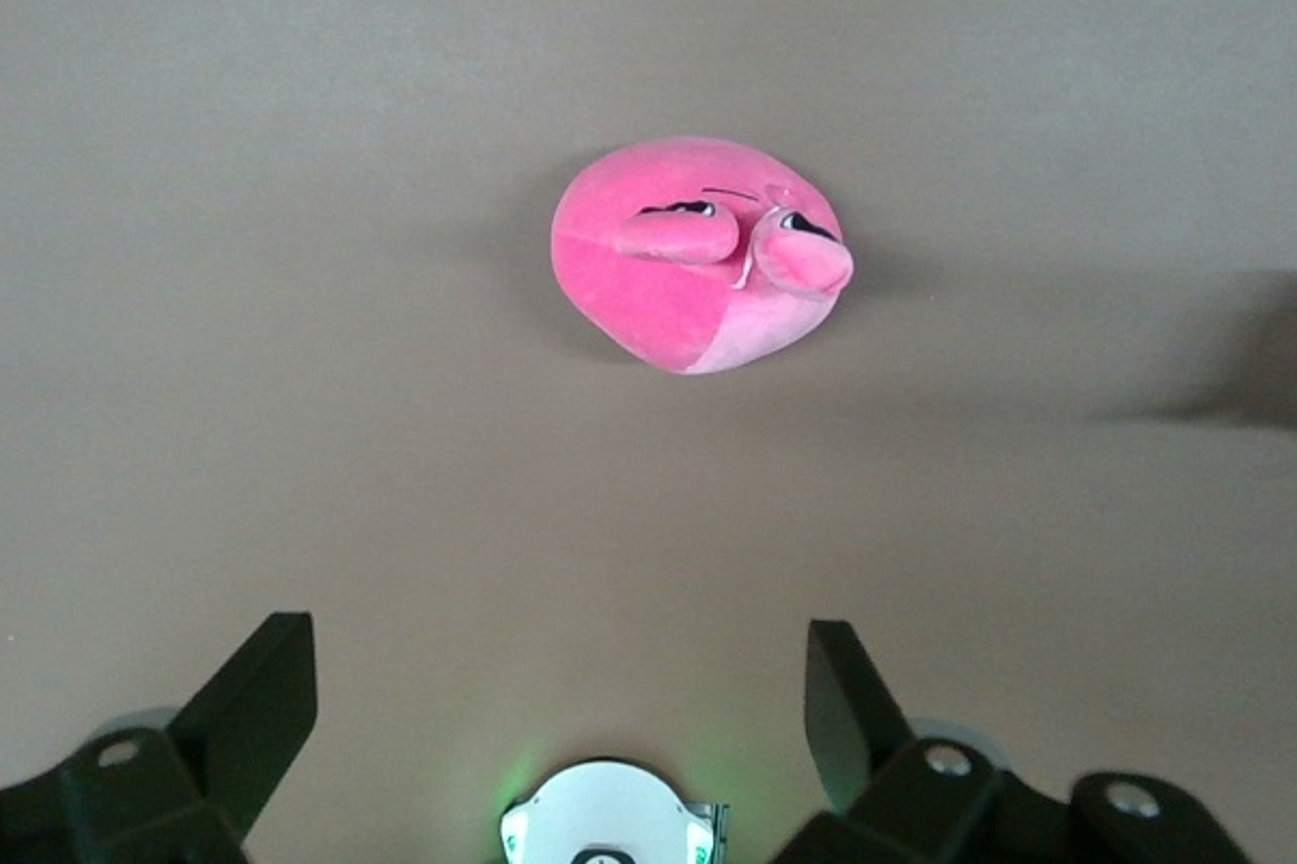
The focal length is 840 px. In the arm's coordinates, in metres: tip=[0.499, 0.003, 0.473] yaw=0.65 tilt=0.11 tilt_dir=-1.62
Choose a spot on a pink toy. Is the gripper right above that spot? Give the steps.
Pink toy: pixel (696, 248)
Spot straight below the gripper: (638, 355)
Gap right in the picture ≈ 0.035 m
Gap up in the picture ≈ 0.070 m
Picture right, in the arm's axes = (cos(yaw), sin(yaw)) = (cos(0.65), sin(0.65)) = (0.796, 0.605)
Picture up, in the arm's axes = (-sin(yaw), cos(yaw)) = (-0.605, 0.796)
Move = gap right × picture right + gap up × picture up = 0.035 × (0.796, 0.605) + 0.070 × (-0.605, 0.796) = (-0.014, 0.077) m
Target = tip + move = (0.499, 0.003) + (-0.014, 0.077) = (0.485, 0.080) m
Length of the move = √((-0.014)² + 0.077²) = 0.078 m
Lined up (within 0.02 m)? 0.078 ≥ 0.02, so no
